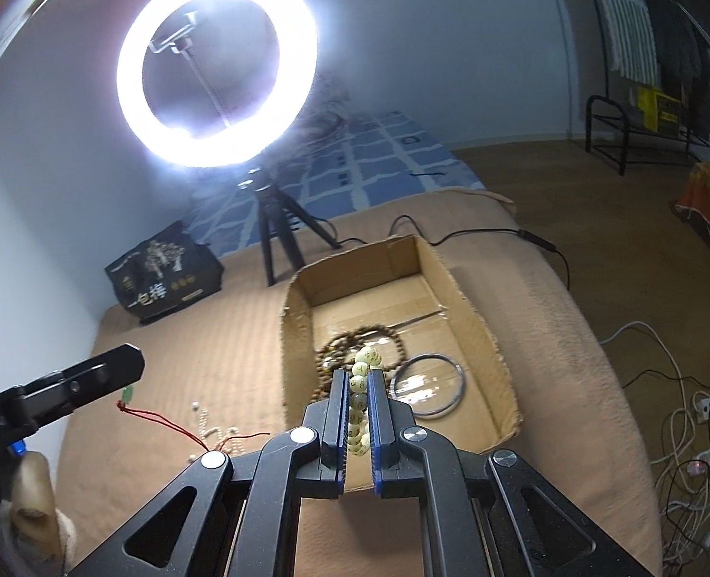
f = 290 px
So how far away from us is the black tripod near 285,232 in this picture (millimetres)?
363
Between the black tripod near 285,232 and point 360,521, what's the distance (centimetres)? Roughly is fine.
34
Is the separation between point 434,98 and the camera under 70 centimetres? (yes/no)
No
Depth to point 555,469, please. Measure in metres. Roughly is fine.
0.17
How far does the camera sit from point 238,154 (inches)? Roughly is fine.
12
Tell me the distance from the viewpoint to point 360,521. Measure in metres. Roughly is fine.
0.19
